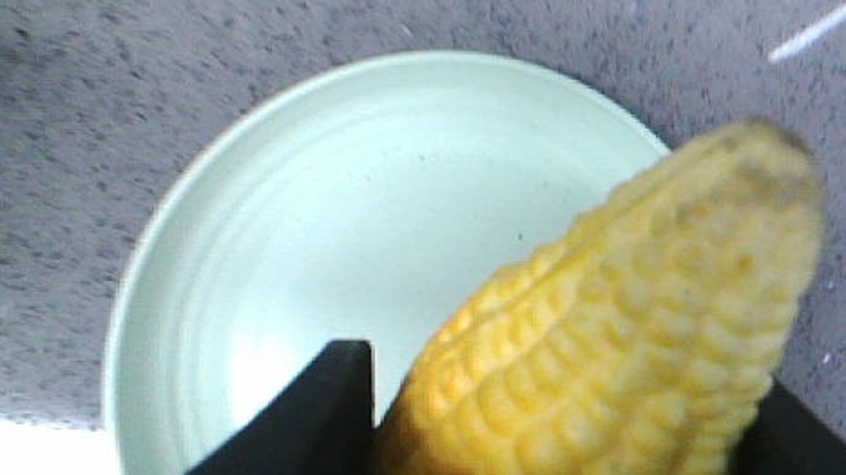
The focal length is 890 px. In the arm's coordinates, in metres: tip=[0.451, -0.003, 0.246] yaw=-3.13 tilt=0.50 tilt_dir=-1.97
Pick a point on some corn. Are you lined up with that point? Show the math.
Corn: at (560, 432)
Spot straight below the gripper: (546, 408)
Gap right in the picture ~ -0.005 m
Gap up in the picture ~ 0.002 m
Picture right, in the arm's axes = (cos(yaw), sin(yaw)) = (cos(-3.13), sin(-3.13)) = (-1.000, -0.012)
Picture up, in the arm's axes = (-sin(yaw), cos(yaw)) = (0.012, -1.000)
Move = gap right * picture right + gap up * picture up = -0.005 * (-1.000, -0.012) + 0.002 * (0.012, -1.000) = (0.005, -0.002) m
New position = tip + move = (0.451, -0.003) + (0.005, -0.002) = (0.456, -0.005) m
Distance to move = sqrt(0.005**2 + (-0.002)**2) = 0.005 m
Lined up (within 0.02 m)? 0.005 < 0.02, so yes
